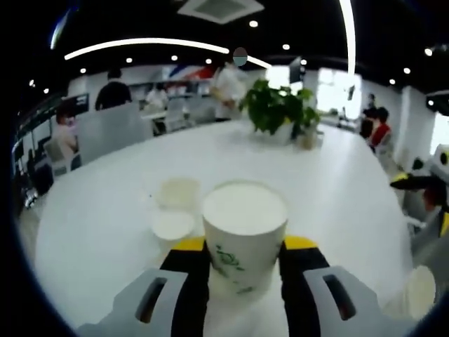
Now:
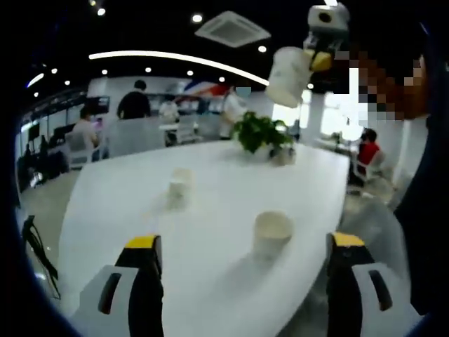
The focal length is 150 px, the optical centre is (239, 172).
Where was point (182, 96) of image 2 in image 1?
[167, 83]
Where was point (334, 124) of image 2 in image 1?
[332, 100]
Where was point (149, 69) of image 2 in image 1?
[130, 60]
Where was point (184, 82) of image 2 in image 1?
[169, 68]
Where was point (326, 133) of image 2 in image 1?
[323, 110]
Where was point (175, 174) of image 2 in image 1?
[162, 194]
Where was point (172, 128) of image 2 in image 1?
[160, 116]
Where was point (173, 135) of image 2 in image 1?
[162, 124]
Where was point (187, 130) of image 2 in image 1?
[176, 117]
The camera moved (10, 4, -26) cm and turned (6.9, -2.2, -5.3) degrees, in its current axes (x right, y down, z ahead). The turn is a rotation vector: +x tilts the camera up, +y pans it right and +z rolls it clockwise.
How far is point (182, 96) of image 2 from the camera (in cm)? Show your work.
Same point in image 1: (167, 83)
Lens distortion: too large to triangulate
Estimated depth ≈ 456.7 cm
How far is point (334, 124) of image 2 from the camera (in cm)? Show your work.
Same point in image 1: (332, 100)
Lens distortion: too large to triangulate
Estimated depth ≈ 430.1 cm
